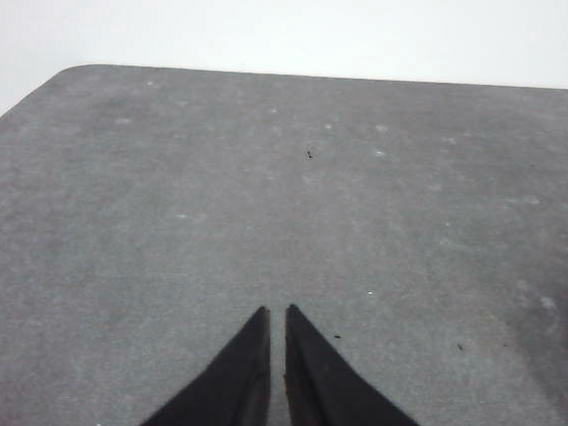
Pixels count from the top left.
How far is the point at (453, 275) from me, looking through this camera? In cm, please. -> Roughly 33.1 cm.
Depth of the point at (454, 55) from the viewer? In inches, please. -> Roughly 28.0 in.
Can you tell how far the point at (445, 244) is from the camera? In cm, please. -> Roughly 36.3 cm.
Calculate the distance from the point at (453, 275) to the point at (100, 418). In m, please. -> Roughly 0.244 m.
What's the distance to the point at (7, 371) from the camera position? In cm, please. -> Roughly 24.1 cm.
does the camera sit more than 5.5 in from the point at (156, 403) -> Yes.
